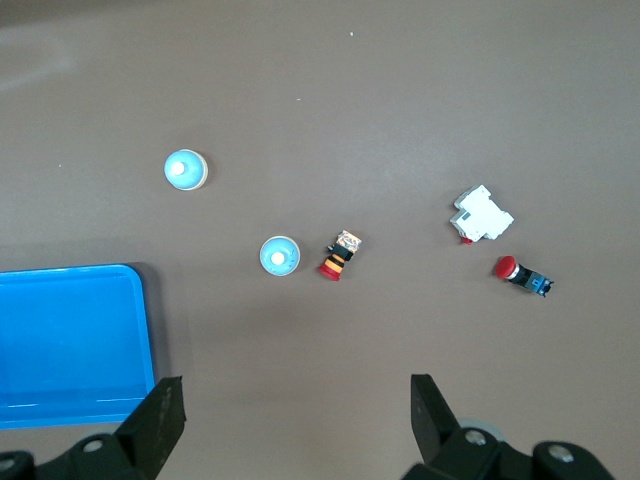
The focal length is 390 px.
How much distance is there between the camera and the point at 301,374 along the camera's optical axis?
65.0 centimetres

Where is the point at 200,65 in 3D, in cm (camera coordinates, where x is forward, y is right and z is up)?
(60.7, -19.2, 27.8)

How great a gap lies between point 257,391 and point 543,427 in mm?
485

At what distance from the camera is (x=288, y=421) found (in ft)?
2.162

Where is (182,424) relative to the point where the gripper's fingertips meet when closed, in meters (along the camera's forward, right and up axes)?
(-0.015, -0.043, -0.011)

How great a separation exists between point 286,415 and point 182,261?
315 mm

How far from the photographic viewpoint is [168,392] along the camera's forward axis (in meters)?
0.135

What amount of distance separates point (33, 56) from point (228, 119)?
330 mm

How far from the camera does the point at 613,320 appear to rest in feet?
2.039

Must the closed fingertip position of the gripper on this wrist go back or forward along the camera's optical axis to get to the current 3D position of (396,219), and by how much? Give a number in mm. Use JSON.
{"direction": "forward", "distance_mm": 456}

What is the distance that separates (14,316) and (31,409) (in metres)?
0.166

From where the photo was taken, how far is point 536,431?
0.645 metres

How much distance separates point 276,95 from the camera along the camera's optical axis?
23.91 inches

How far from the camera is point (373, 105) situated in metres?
0.603

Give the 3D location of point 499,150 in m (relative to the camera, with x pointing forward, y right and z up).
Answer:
(0.603, 0.278, 0.143)

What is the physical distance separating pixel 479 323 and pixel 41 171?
0.763 meters

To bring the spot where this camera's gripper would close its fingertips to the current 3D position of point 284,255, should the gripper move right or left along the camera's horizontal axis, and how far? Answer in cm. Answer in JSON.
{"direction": "left", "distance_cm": 4.7}

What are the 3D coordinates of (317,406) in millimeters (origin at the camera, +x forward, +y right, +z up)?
(654, -8, -280)

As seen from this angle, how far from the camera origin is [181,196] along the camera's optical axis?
0.628 metres

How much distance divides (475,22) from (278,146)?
14.01 inches

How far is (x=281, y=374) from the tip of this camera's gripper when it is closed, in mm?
518

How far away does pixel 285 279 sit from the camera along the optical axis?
635 mm
